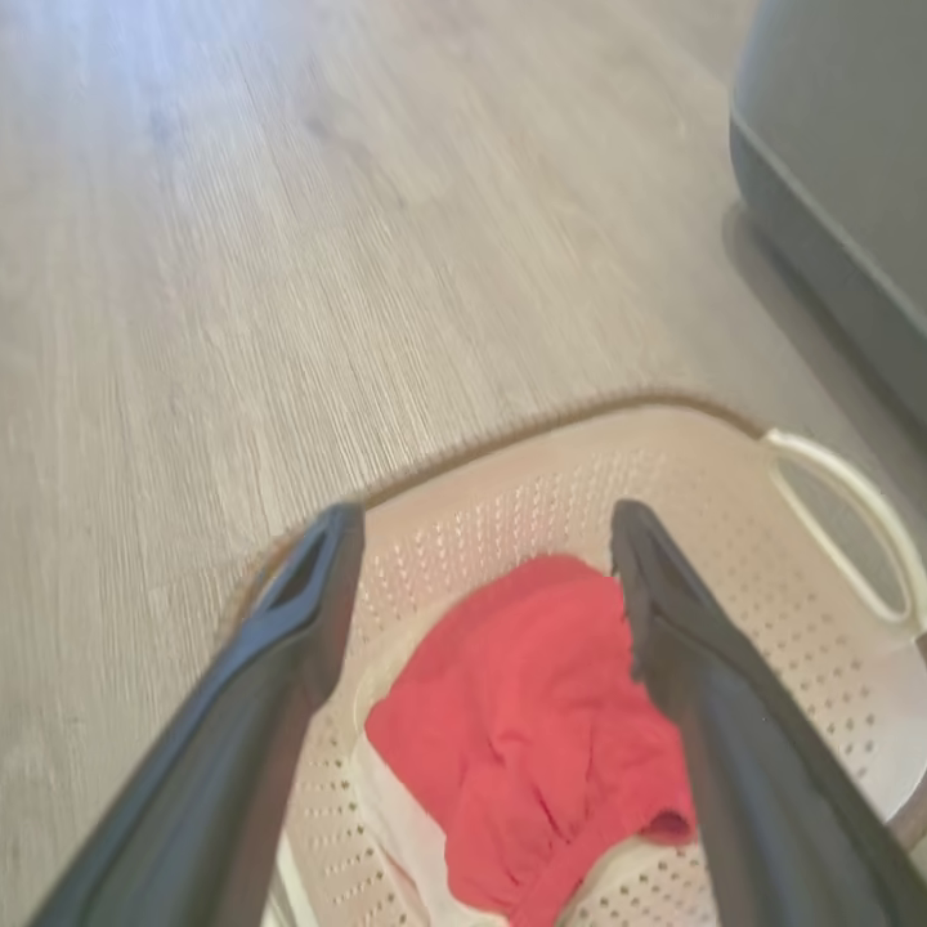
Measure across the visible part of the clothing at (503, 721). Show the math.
Real size ≈ 15.6 cm
Opposite edges: (445, 617), (588, 871)
Size in the image = √((588 − 445)² + (871 − 617)²) = 291 px
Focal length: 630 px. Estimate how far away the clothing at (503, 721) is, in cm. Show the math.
Distance = focal length × real size / size in the image = 630 × 15.6 / 291 = 33.8 cm
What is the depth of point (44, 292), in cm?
54.5
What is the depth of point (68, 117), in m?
0.674
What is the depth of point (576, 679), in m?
0.370
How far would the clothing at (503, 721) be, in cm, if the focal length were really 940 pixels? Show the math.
Distance = focal length × real size / size in the image = 940 × 15.6 / 291 = 50.4 cm
